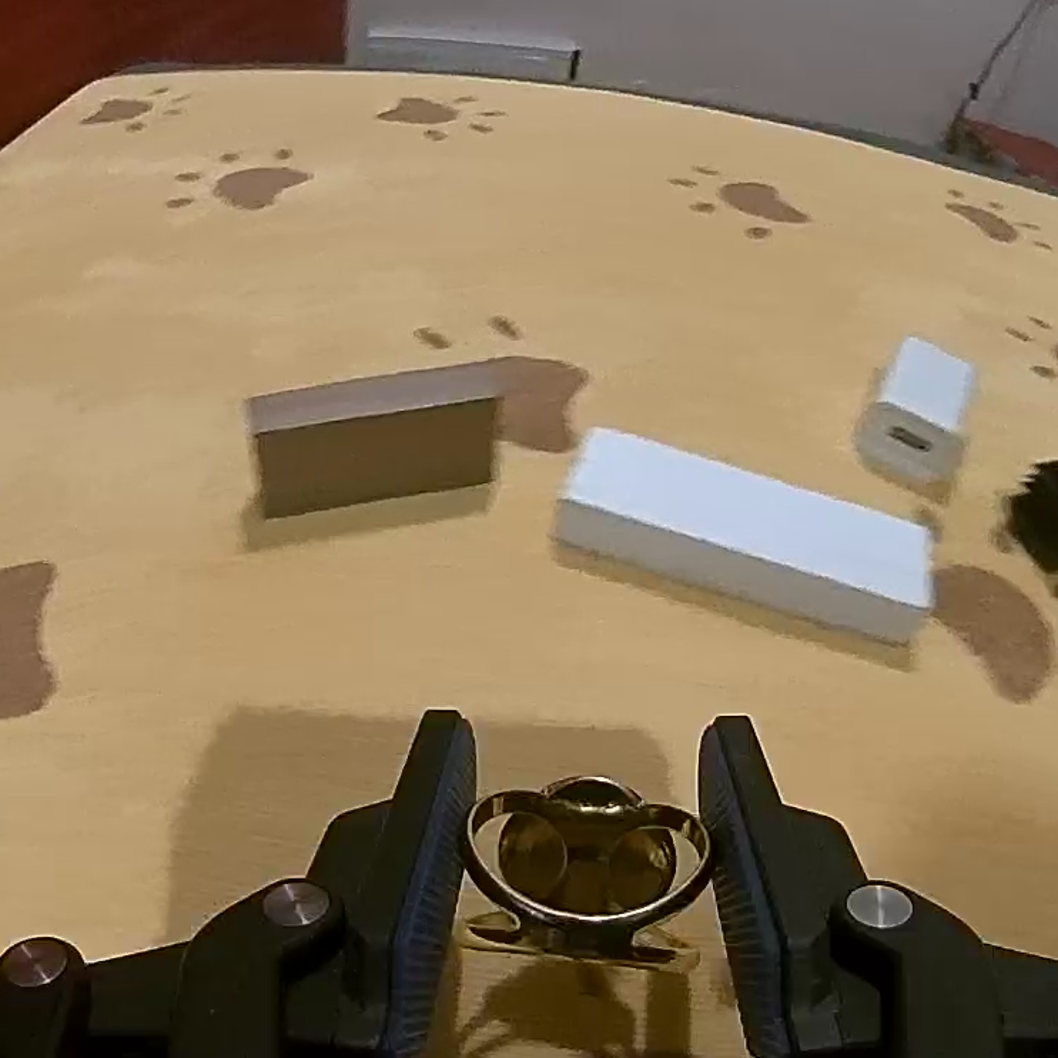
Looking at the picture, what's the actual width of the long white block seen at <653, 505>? 3.0 cm.
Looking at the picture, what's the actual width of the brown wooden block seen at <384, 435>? 2.9 cm.
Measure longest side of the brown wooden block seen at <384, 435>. 5.8 cm.
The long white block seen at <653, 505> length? 8.9 cm.
